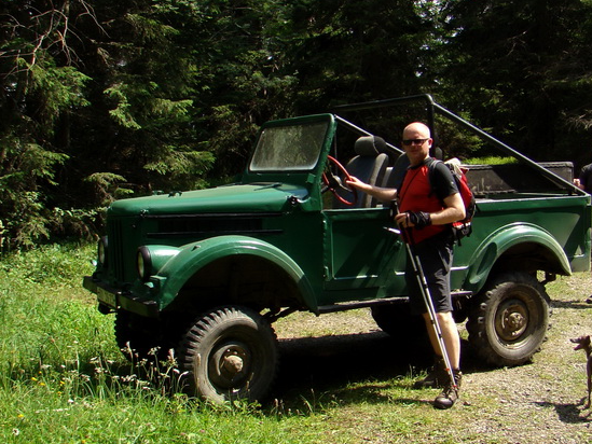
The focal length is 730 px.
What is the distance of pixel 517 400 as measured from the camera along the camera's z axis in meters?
5.00

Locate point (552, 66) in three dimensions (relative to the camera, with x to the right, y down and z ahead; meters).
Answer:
(5.01, -3.04, 13.97)

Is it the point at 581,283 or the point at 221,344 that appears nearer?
the point at 221,344

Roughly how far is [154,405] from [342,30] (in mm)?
10935

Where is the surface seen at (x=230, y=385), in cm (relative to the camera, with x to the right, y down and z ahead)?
(-43, 109, 488)

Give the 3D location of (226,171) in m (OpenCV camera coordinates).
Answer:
(-1.53, -1.12, 16.47)

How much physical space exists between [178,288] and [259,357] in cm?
77

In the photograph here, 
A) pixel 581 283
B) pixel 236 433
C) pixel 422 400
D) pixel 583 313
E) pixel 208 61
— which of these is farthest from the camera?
pixel 208 61

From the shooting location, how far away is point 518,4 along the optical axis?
46.7 ft

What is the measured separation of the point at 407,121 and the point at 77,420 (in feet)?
34.8

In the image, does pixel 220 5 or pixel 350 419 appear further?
pixel 220 5

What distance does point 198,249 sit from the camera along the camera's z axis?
4774 millimetres

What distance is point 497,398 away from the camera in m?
5.07

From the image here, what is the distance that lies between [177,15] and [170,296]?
37.5ft

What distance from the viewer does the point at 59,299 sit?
30.8 ft

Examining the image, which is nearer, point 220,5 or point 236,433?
point 236,433

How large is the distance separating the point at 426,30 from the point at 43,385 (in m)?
11.2

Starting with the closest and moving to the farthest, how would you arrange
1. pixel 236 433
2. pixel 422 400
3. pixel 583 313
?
pixel 236 433, pixel 422 400, pixel 583 313

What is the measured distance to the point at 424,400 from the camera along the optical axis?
508 centimetres

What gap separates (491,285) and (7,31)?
9.26 m

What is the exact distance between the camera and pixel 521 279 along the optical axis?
5892mm

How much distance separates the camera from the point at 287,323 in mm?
8278

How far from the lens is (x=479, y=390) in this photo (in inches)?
207
